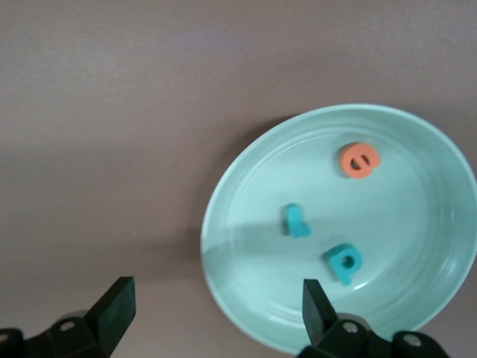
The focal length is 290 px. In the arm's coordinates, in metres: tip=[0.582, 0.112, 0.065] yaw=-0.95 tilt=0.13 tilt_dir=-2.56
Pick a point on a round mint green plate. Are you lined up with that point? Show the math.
Round mint green plate: pixel (408, 215)
Where the gripper would land: (225, 242)
Error right in the picture ≈ 0.140 m
Error up in the picture ≈ 0.015 m
Picture right, in the arm's axes = (cos(yaw), sin(yaw)) = (cos(-0.95), sin(-0.95)) = (0.582, -0.813)
Picture up, in the arm's axes = (-sin(yaw), cos(yaw)) = (0.813, 0.582)
Move = error right · picture right + error up · picture up = 0.140 · (0.582, -0.813) + 0.015 · (0.813, 0.582) = (0.094, -0.105) m
Target = tip + move = (0.582, 0.112) + (0.094, -0.105) = (0.676, 0.007) m
Distance to move = √(0.094² + (-0.105)²) = 0.141 m
Lined up (within 0.02 m)? 0.141 ≥ 0.02, so no
